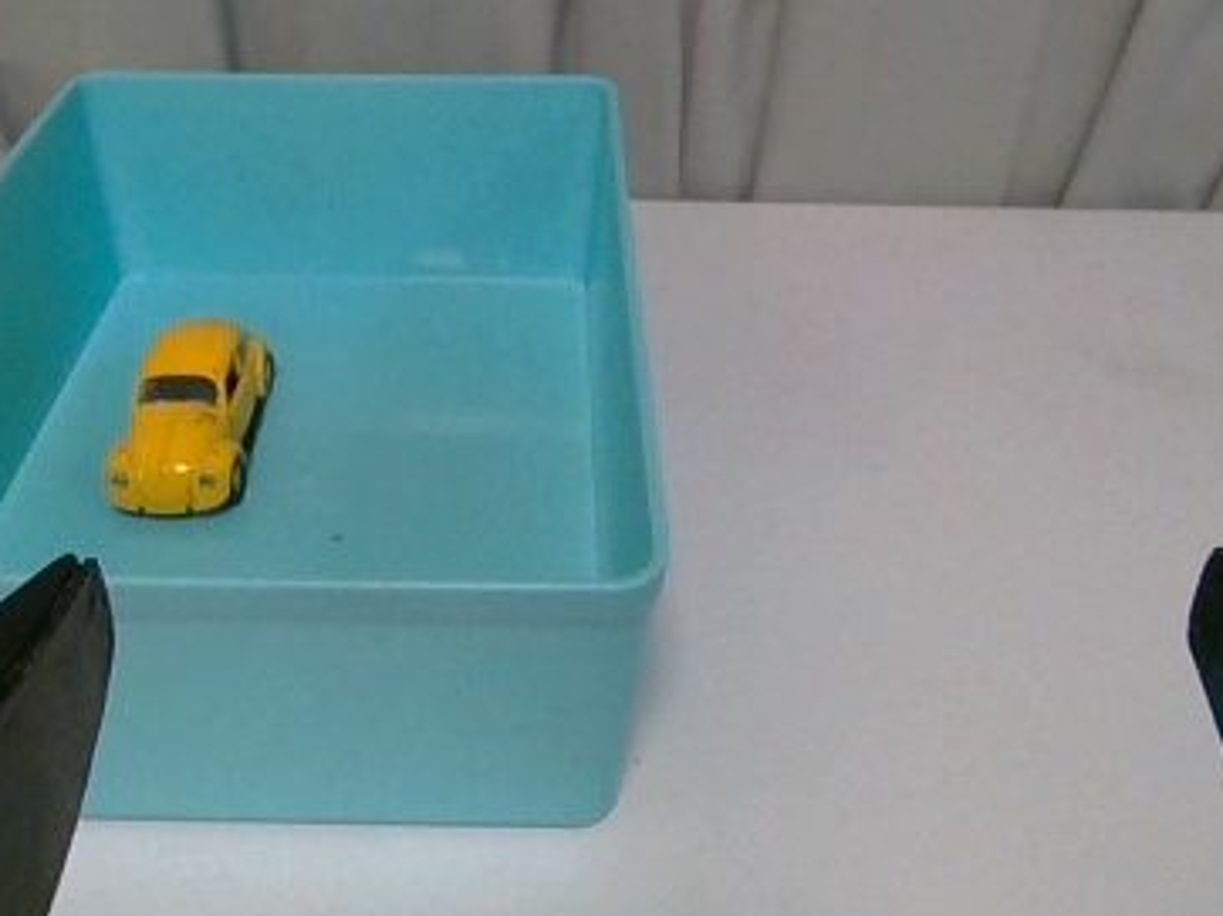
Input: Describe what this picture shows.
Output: A yellow toy car sits inside an open light-blue plastic bin on a white surface, with a pale curtain behind it and dark gripper fingers at the edges.
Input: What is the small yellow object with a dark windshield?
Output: It is a toy car.
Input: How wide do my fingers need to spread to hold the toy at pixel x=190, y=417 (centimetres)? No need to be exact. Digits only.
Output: 4
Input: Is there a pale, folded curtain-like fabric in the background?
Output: Yes, there is.
